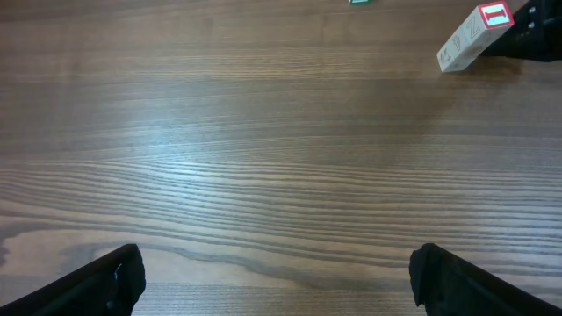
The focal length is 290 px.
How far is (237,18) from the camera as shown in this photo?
1.382ft

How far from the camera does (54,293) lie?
62 millimetres

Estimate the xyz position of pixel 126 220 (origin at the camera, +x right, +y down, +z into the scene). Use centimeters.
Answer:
(-20.4, 8.1, 37.0)

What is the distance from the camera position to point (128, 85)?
0.411 metres

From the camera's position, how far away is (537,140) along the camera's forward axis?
0.352 meters

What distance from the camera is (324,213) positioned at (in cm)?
35.2

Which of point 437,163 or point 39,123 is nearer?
point 437,163

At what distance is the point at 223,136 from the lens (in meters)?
0.383

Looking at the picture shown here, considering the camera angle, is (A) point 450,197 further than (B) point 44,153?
No

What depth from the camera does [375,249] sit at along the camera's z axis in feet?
1.115

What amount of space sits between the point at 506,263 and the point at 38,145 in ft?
2.062

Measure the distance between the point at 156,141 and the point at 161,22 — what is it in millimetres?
189

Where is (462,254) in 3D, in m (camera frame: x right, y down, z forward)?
(0.211, 0.112, 0.332)

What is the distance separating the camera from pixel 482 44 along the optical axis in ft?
1.035

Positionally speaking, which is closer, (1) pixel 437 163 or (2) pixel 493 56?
(1) pixel 437 163

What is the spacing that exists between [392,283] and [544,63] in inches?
13.79

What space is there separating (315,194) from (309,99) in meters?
0.127
